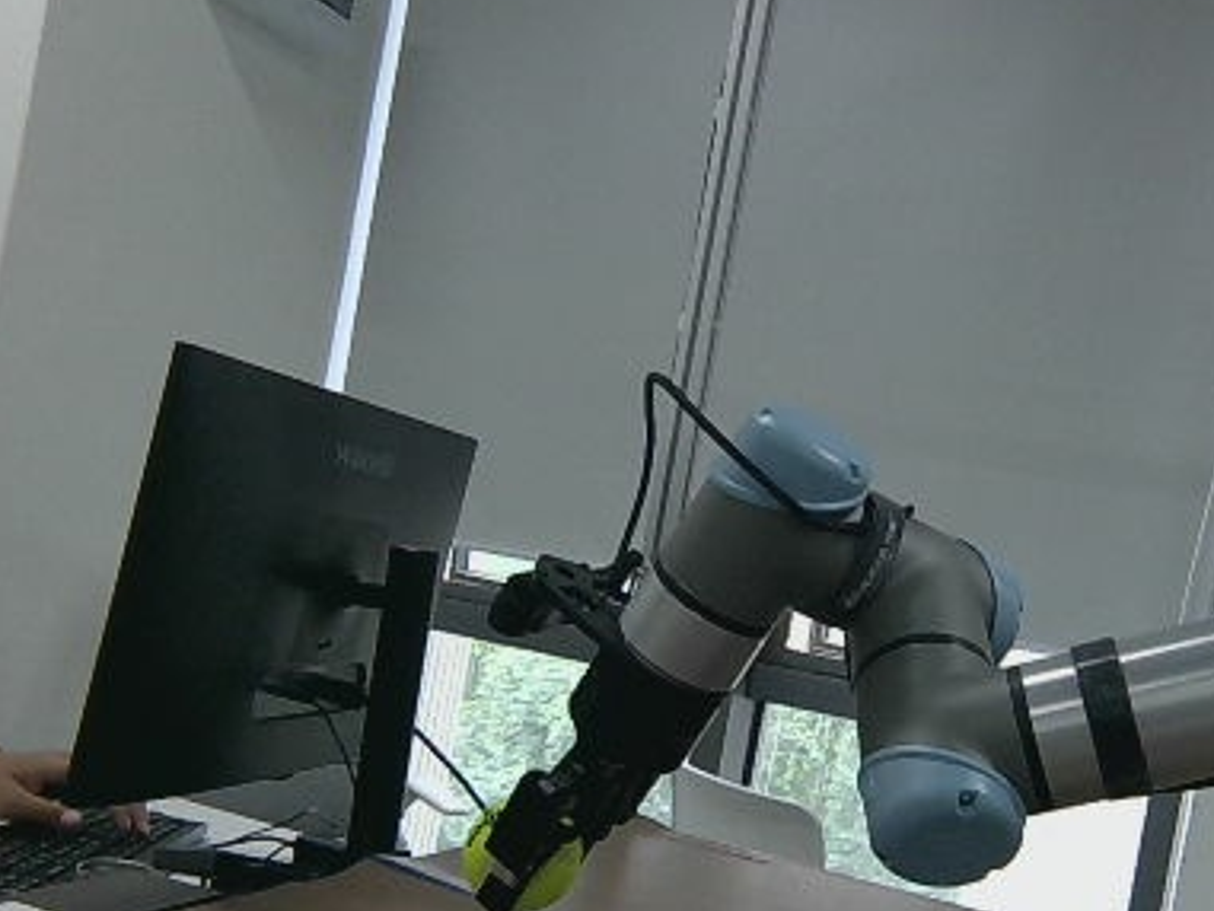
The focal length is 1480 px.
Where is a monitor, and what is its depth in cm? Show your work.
Location: (291, 523)
Opposite edges: (236, 783), (317, 387)
Span in pixels = √((317 − 236)² + (783 − 387)²) = 404 px
True span ≈ 31.1 cm
Distance from the camera = focal length × true span ÷ span in pixels = 1480 × 31.1 ÷ 404 = 113.9 cm
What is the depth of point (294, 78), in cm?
257.3
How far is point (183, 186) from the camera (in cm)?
235.5
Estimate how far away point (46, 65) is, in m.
2.054
